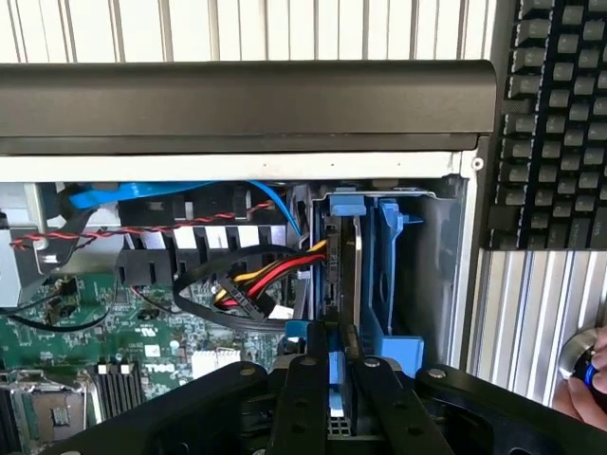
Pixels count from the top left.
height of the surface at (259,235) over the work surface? 4.0 in.
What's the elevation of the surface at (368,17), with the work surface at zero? 0.0 in.
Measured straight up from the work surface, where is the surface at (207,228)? 4.1 in.
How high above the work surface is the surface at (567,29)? 1.6 in.
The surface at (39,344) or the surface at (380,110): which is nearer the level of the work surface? The surface at (39,344).
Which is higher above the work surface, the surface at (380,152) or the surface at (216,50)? The surface at (380,152).
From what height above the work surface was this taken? 13.2 in.
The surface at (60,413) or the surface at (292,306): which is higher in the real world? The surface at (292,306).
